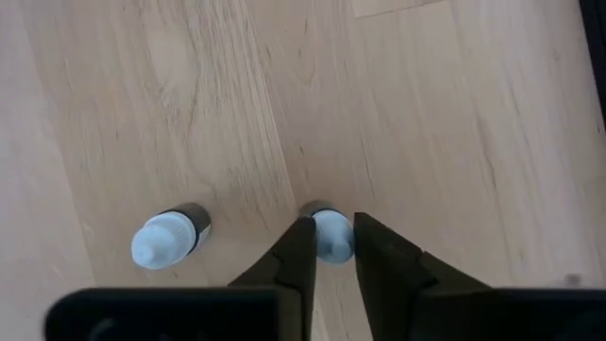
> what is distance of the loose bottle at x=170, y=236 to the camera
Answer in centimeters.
Around 9.4 cm
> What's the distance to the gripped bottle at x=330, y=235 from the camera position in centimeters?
Around 9.7 cm
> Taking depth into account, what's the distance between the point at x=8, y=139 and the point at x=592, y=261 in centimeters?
Around 26.1 cm
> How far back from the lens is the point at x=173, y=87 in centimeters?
Around 12.9 cm
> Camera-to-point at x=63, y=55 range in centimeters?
Around 12.6 cm
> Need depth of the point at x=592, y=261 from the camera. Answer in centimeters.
Around 13.8 cm
